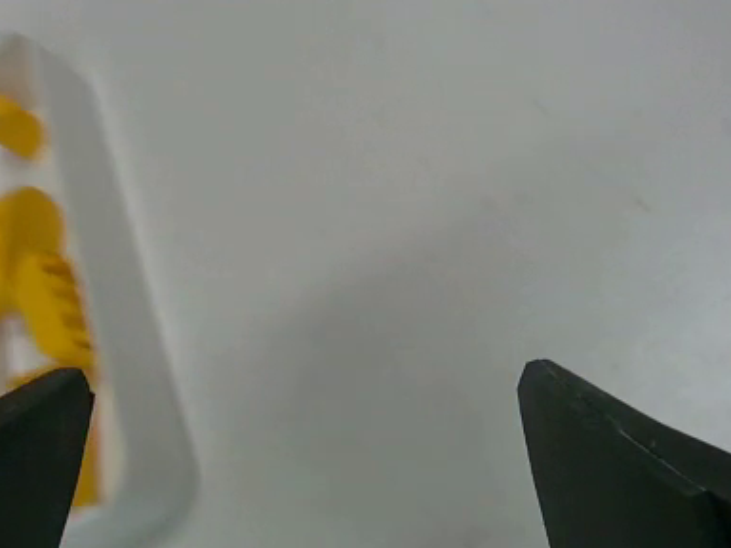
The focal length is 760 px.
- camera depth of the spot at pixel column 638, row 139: 27.2 centimetres
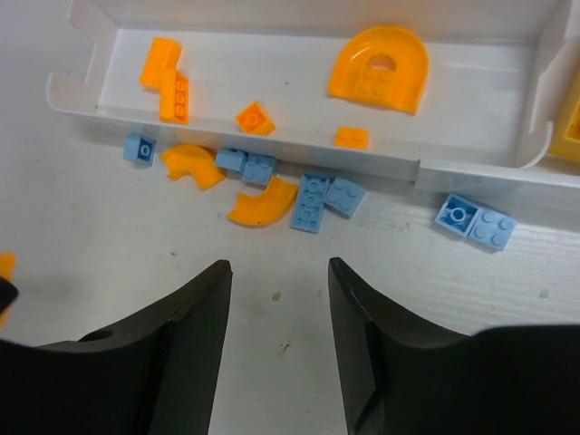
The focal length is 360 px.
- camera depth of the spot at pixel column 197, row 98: 22.5 centimetres
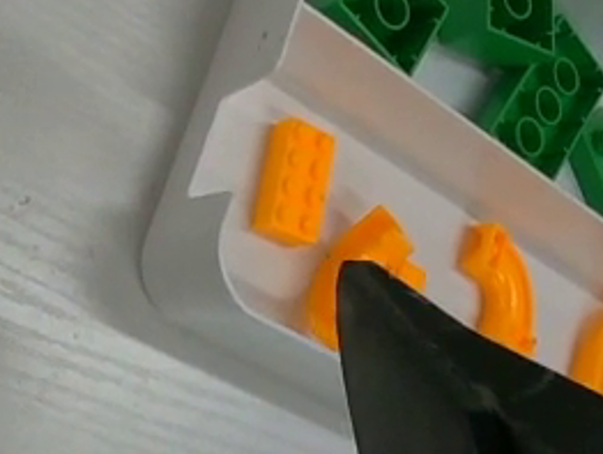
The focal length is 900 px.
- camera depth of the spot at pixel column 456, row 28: 28.8 centimetres
